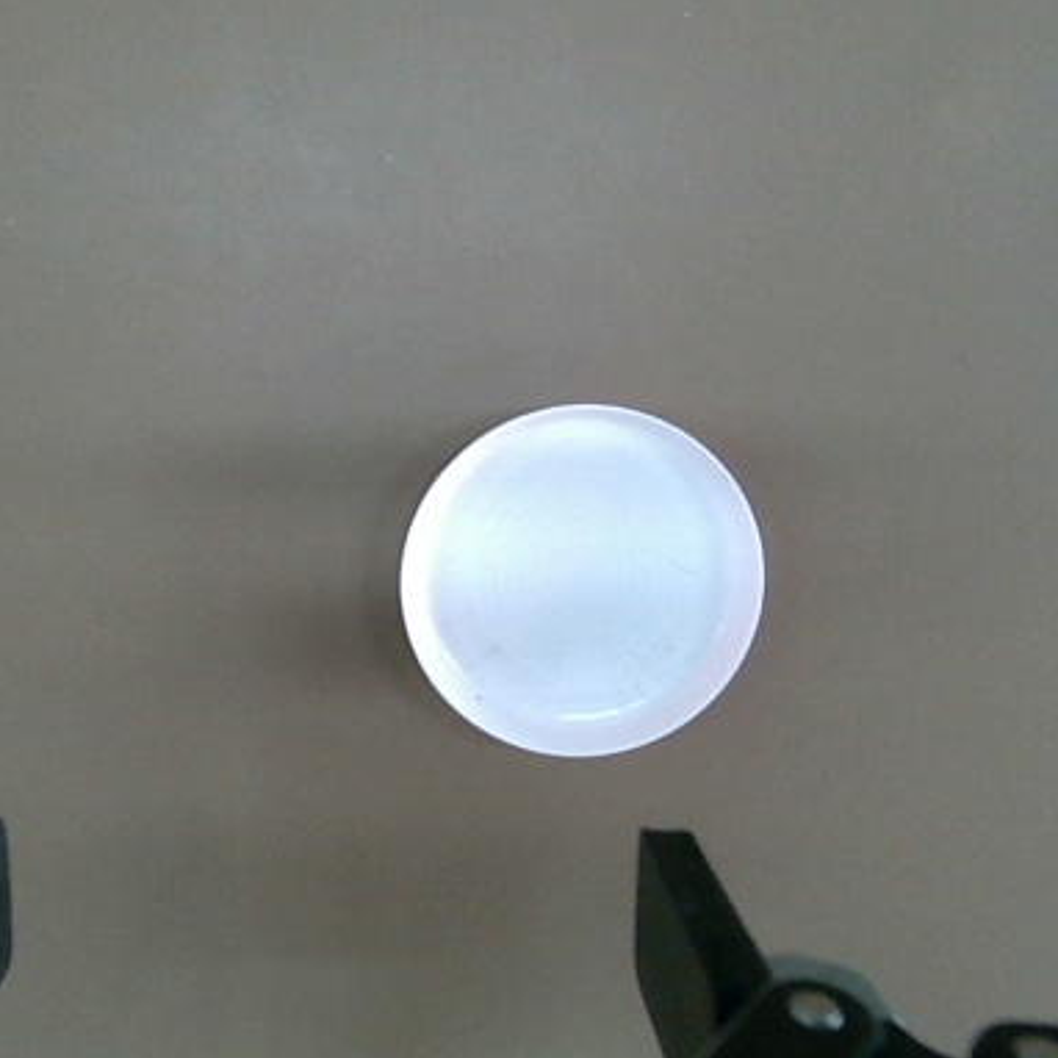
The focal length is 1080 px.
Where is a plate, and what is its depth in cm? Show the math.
Position in the image: (583, 558)
Edge pixels: (400, 580), (763, 580)
Apparent span = 763 - 400 = 363 px
Actual span ~ 18.5 cm
Depth = focal length * actual span / apparent span = 1080 * 18.5 / 363 = 55.0 cm
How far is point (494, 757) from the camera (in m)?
0.582
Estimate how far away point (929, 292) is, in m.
0.544
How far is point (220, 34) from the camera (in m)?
0.528
